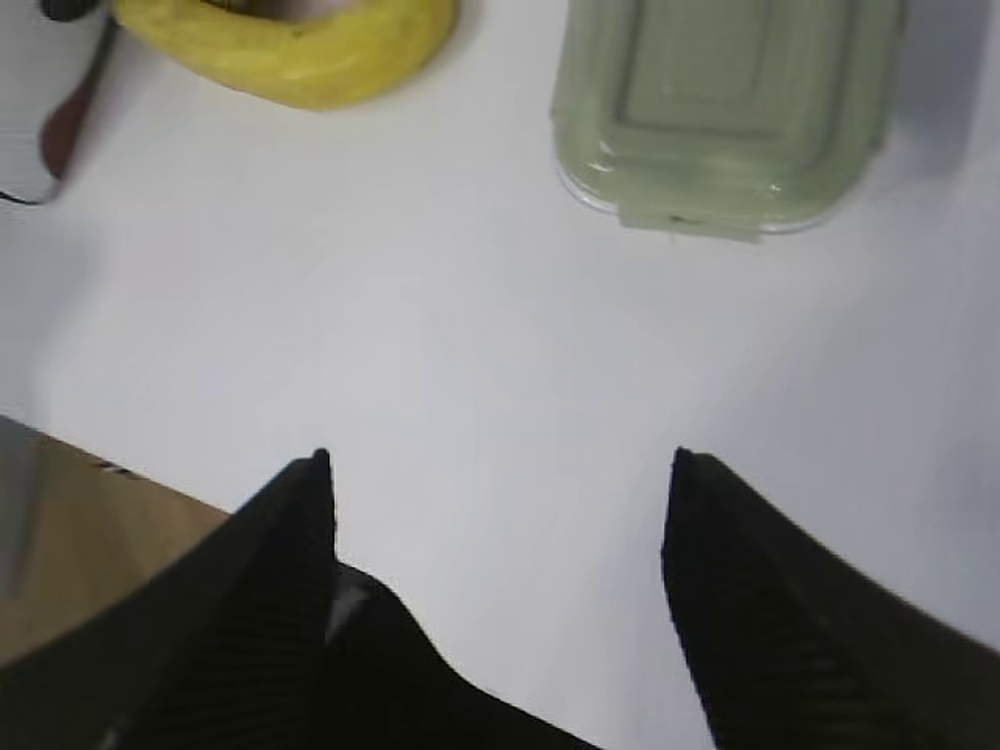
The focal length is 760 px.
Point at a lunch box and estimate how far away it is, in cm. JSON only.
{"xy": [727, 102], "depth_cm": 24.3}
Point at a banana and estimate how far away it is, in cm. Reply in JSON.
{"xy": [297, 47], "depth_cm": 32.8}
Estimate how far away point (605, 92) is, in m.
0.26
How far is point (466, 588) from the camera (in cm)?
32.5
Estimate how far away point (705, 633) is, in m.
0.10
